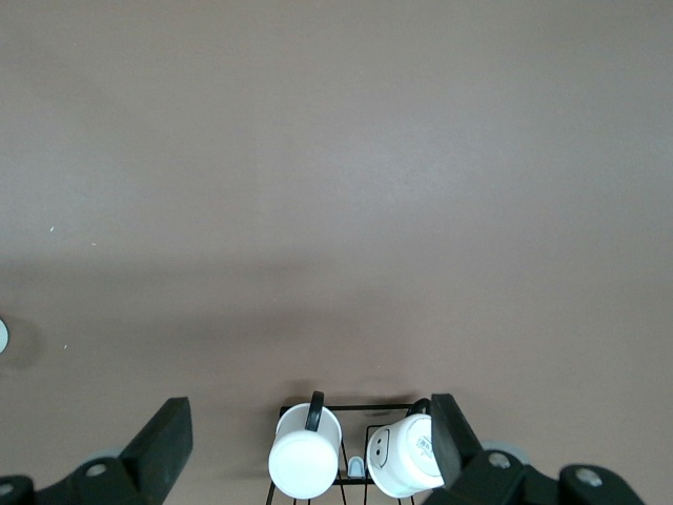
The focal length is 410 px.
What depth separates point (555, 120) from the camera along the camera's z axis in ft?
1.94

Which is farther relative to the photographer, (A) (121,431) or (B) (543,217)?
(A) (121,431)

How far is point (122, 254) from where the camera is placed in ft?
2.03

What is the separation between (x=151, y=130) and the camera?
1.949 ft

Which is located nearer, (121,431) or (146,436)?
(146,436)

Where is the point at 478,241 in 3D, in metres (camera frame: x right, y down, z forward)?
(0.211, -0.019, 0.614)

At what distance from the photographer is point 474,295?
62.5cm

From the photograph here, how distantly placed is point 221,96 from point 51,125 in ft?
0.84

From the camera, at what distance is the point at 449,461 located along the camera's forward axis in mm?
125

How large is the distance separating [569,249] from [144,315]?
0.66 metres

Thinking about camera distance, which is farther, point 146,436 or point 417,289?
point 417,289

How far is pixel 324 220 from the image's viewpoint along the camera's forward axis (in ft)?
2.00

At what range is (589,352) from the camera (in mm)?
636

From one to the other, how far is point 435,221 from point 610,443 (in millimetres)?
467

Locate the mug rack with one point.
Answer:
(347, 464)

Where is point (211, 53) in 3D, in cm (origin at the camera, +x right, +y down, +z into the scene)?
(-18.3, -28.8, 57.9)

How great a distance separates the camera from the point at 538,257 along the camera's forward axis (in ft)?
2.02

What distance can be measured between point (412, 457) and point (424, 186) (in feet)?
1.21
